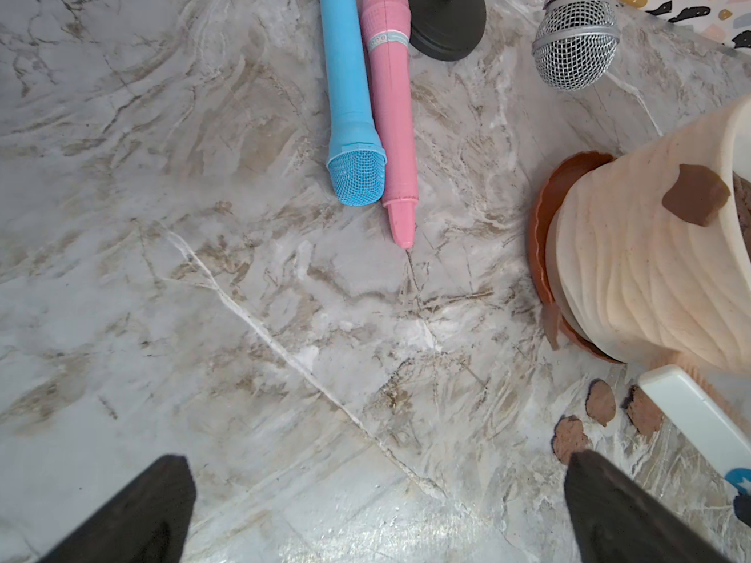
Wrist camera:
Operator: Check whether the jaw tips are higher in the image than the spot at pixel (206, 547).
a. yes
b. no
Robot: a.
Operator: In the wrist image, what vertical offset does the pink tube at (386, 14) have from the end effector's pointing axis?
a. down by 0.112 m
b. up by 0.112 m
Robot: b.
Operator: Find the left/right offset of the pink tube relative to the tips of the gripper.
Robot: Right by 0.005 m.
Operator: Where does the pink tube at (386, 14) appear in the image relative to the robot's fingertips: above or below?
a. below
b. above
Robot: b.
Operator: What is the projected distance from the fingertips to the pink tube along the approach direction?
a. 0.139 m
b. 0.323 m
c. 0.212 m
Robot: b.
